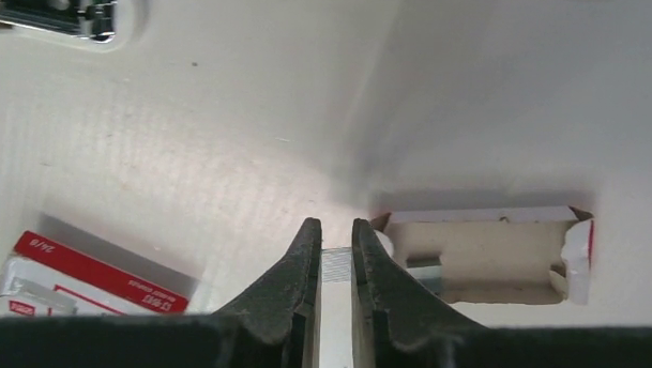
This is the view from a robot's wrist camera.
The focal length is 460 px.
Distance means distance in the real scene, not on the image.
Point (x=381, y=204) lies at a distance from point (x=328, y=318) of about 58 mm.
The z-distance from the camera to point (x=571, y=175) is 160 mm.
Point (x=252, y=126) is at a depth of 163 mm.
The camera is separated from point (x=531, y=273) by 177 mm.
